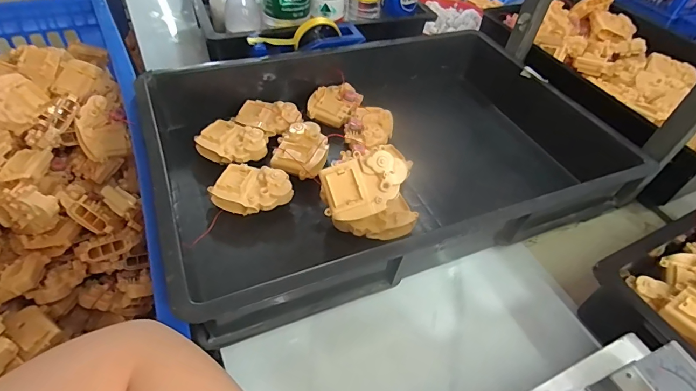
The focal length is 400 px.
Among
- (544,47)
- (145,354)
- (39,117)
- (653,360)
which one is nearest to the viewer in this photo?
(145,354)

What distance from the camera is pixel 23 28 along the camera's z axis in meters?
0.724

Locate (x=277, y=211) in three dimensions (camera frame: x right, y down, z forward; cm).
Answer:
(-9.3, 2.2, 53.0)

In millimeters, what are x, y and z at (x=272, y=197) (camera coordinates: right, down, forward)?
(-96, 3, 505)

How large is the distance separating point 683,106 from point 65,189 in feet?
2.691

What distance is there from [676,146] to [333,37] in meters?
0.521

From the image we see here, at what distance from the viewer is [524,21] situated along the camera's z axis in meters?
0.668

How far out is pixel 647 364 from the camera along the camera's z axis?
315 mm

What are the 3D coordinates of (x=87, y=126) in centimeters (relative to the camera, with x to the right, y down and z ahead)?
(-37.8, -10.0, 58.0)

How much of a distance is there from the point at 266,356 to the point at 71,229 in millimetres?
376

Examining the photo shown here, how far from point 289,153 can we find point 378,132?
14.3 cm

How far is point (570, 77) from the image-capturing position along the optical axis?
694 mm

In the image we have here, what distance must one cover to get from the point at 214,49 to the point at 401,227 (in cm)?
45.8

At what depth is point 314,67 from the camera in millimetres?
688

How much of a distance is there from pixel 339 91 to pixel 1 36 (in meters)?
0.621

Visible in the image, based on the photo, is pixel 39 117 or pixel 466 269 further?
pixel 39 117

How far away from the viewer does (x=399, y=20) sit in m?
0.800

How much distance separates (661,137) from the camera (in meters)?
0.512

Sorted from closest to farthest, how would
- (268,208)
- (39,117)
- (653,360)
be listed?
(653,360)
(268,208)
(39,117)

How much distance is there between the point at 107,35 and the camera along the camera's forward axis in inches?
26.96

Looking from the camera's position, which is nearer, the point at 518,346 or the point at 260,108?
the point at 518,346

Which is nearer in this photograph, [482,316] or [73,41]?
[482,316]

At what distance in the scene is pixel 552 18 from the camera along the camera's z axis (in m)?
0.783
